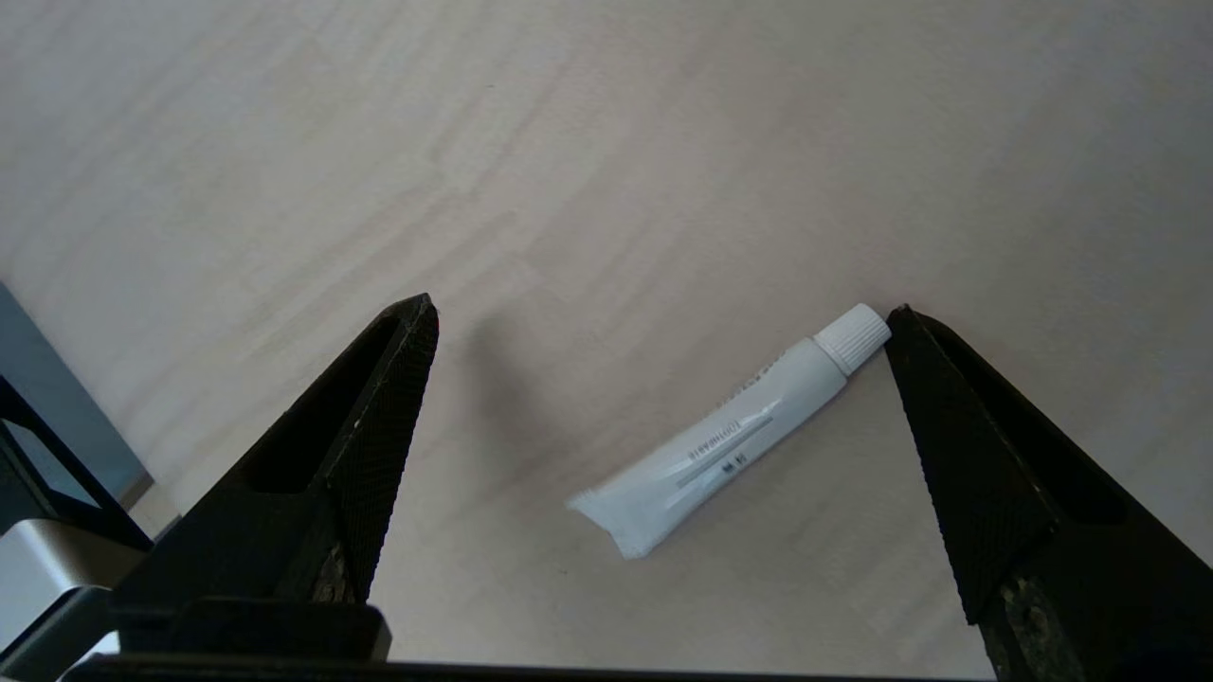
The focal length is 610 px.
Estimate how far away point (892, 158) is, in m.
0.114
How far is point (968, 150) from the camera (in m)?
0.111
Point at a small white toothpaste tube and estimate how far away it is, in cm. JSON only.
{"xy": [720, 441], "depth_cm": 11.8}
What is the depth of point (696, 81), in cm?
12.3
